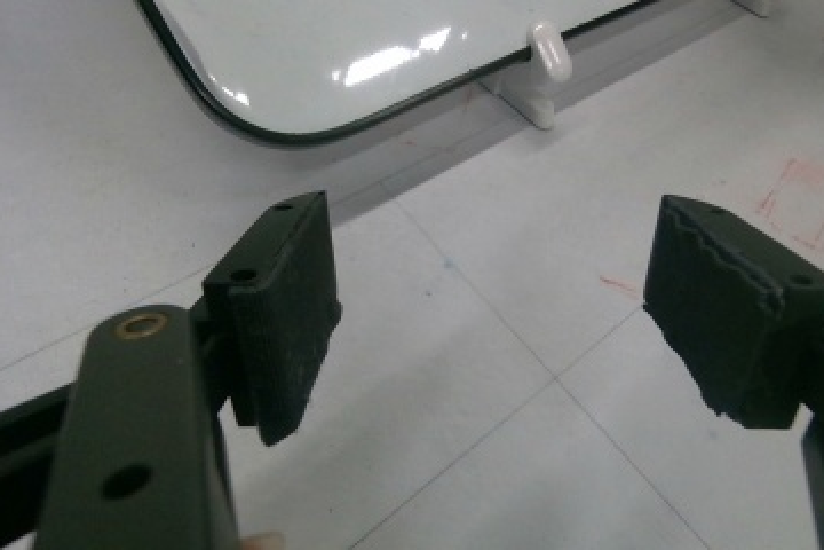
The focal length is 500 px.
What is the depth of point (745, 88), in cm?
23.6
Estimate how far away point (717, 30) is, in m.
0.260
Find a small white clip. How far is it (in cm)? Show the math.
Position in the image: (520, 83)
Endpoints: (515, 108), (565, 48)
Apparent size = sqrt((565 - 515)^2 + (108 - 48)^2) = 78 px
True size: about 3.1 cm
Distance from the camera = focal length * true size / apparent size = 500 * 3.1 / 78 = 19.9 cm
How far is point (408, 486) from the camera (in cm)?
12.5
